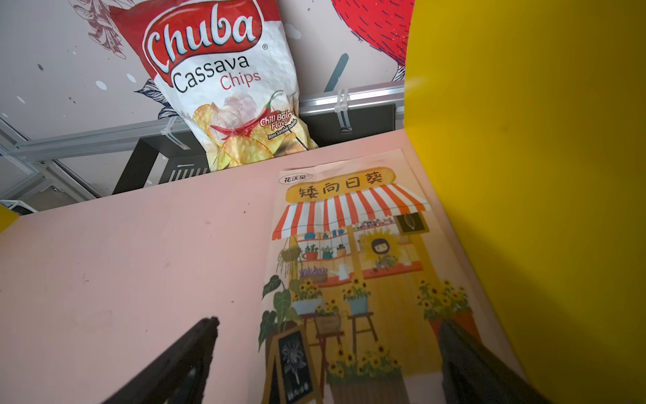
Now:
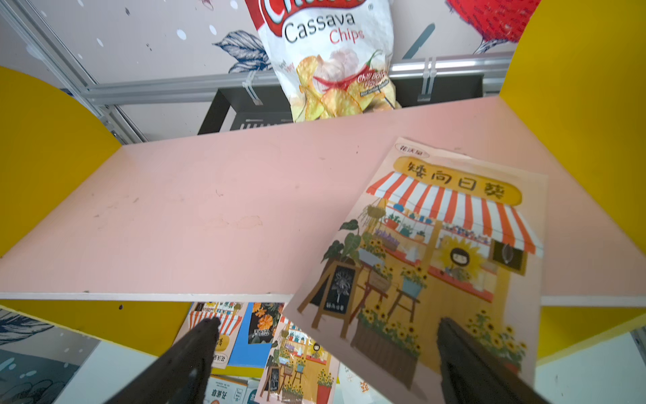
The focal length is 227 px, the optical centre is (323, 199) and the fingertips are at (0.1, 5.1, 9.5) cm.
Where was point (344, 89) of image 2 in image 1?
[245, 135]
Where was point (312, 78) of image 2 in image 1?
[209, 127]
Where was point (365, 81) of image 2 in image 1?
[271, 123]
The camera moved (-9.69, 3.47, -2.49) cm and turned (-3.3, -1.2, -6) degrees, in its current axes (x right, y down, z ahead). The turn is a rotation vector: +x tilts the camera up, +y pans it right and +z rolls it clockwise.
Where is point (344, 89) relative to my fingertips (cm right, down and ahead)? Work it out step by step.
In image 1: (245, 135)
Lens distortion: small
With the camera's turn undone = (245, 135) rotated by (3.3, 1.2, 6) degrees = (257, 113)
Parallax in x = 257 - 344 = -87 px
Pixels from centre = 257 - 323 = -66 px
Depth = (focal length * move right - pixels from centre * move ahead) / parallax = (227 * (-9.69) - (-66) * (-2.49)) / (-87) = (-2199.63 - 164.34) / (-87) = -2363.97 / (-87) = 27.2 cm
Right of the camera: about 2.4 cm
Down from the camera: about -12.3 cm
From the fingertips = (right, down, depth) - fingertips = (2.4, -12.3, 27.2) - (0.1, 5.1, 9.5) = (2.3, -17.4, 17.7) cm
Between the fingers? no
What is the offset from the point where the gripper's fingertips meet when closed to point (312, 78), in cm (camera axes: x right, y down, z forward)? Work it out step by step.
In image 1: (209, 127)
Lens distortion: small
With the camera's turn undone = (209, 127) rotated by (3.3, 1.2, 6) degrees = (221, 102)
Parallax in x = 221 - 312 = -91 px
Pixels from centre = 221 - 323 = -102 px
Depth = (focal length * move right - pixels from centre * move ahead) / parallax = (227 * (-9.69) - (-102) * (-2.49)) / (-91) = (-2199.63 - 253.98) / (-91) = -2453.61 / (-91) = 27.0 cm
Right of the camera: about -1.4 cm
Down from the camera: about -13.4 cm
From the fingertips = (right, down, depth) - fingertips = (-1.4, -13.4, 27.0) - (0.1, 5.1, 9.5) = (-1.5, -18.5, 17.5) cm
Between the fingers? no
